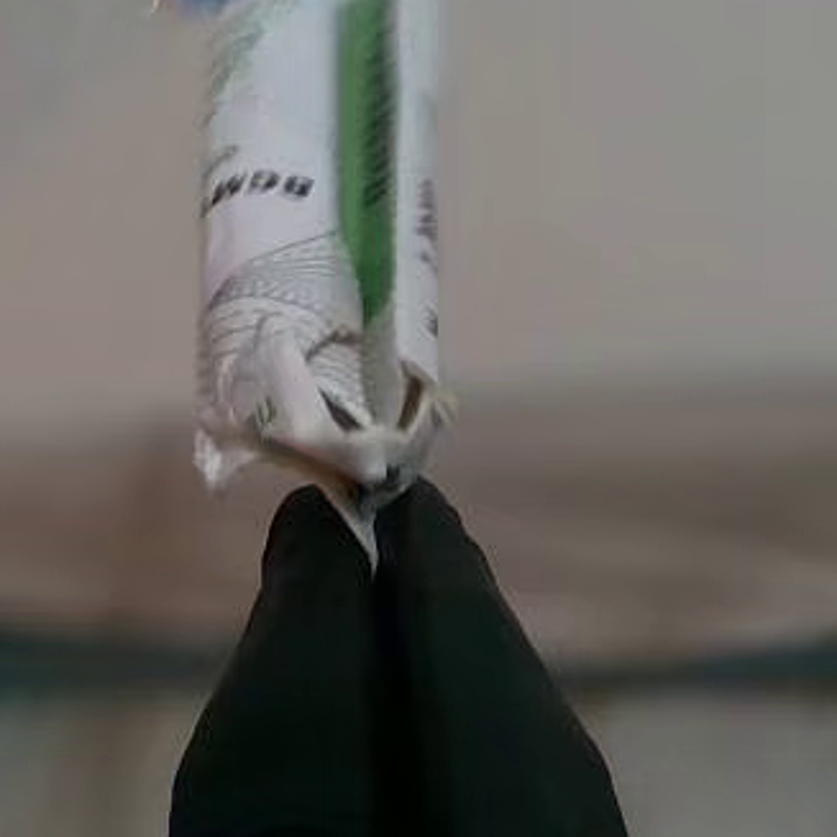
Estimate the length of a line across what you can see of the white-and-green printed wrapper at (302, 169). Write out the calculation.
Actual size ≈ 2.9 cm
Endpoints: (206, 167), (432, 172)
Apparent size = √((432 − 206)² + (172 − 167)²) = 226 px
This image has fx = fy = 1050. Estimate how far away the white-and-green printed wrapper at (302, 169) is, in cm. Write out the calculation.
Depth = focal length × actual size ÷ apparent size = 1050 × 2.9 ÷ 226 = 13.5 cm
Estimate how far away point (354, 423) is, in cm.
9.7
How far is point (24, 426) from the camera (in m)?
0.46
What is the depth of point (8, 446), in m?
0.46
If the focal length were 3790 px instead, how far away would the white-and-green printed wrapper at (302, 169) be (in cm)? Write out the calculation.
Depth = focal length × actual size ÷ apparent size = 3790 × 2.9 ÷ 226 = 48.6 cm
